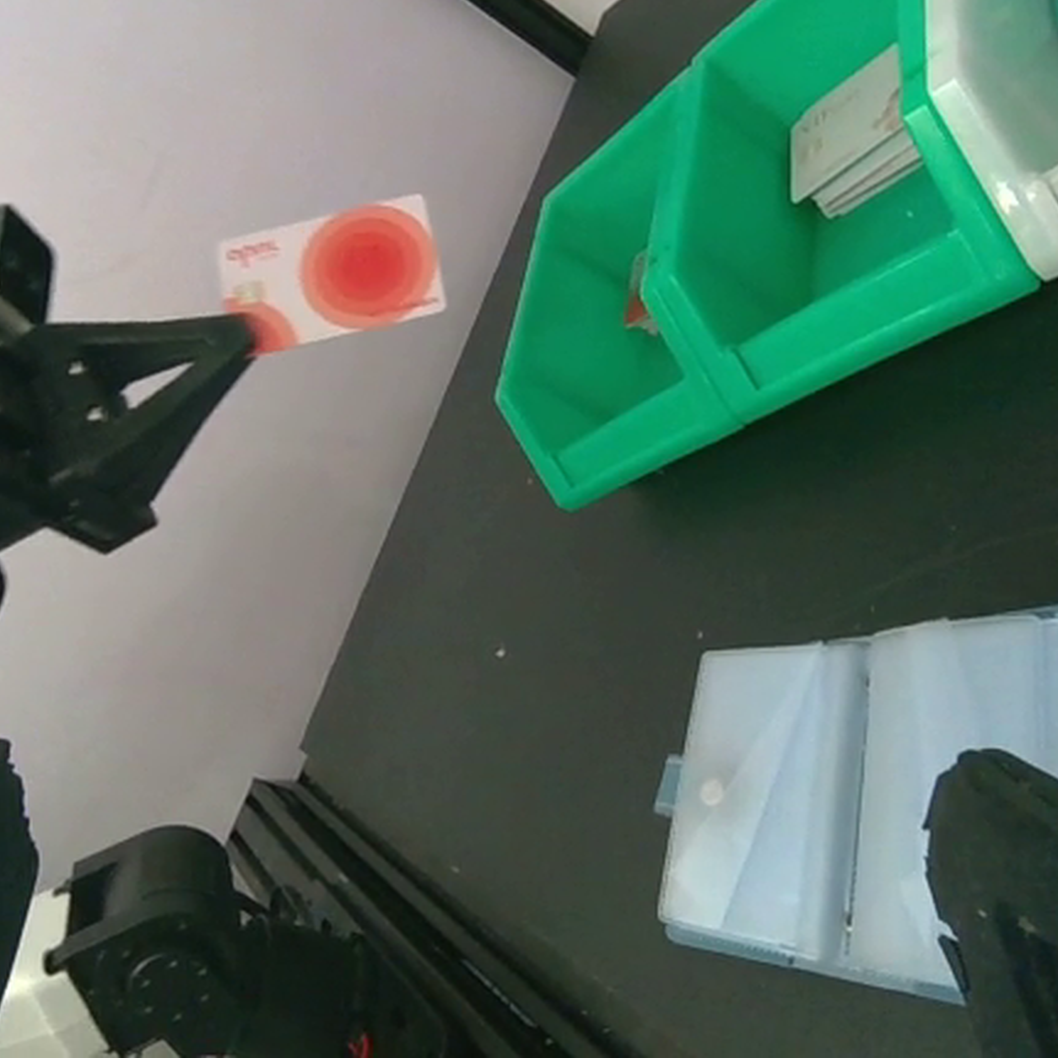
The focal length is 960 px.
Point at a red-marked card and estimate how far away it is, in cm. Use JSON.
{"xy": [354, 271], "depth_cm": 37.0}
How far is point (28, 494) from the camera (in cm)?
33.5
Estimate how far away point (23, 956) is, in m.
0.412
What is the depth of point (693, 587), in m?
0.409
